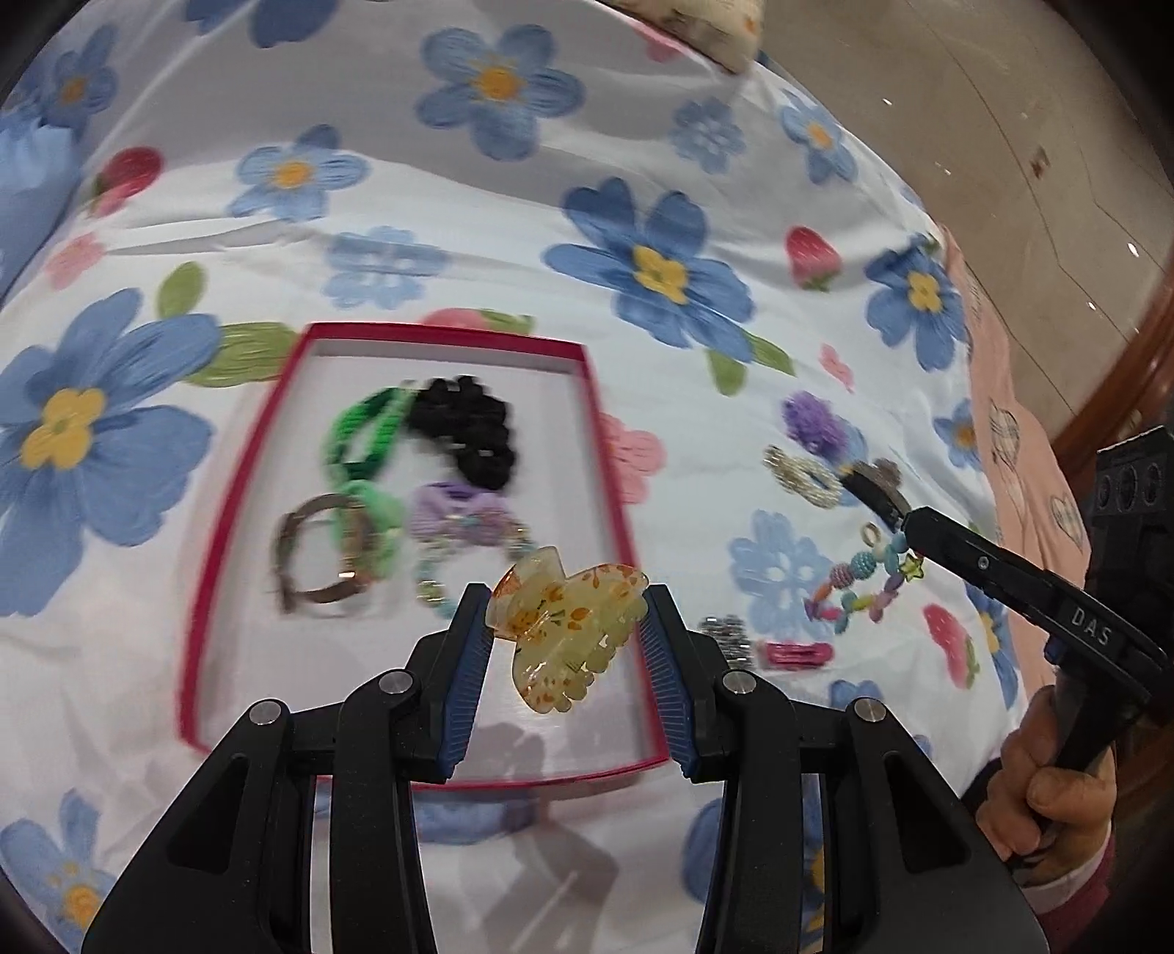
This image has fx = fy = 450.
the depth move for the red-rimmed box at 246,654 to reach the black scrunchie at 454,412, relative to the camera, is farther
Toward the red-rimmed box at 246,654, the black scrunchie at 454,412 must move in the image in this vertical direction: down.
direction to move the red-rimmed box at 246,654 to reach the black scrunchie at 454,412, left or right: right
For the purple bow at 446,508 versus the red-rimmed box at 246,654 in the camera frame, the vertical direction is up.
If the robot picked up the purple bow at 446,508, it would carry it to the red-rimmed box at 246,654 by moving it to the left in the frame.
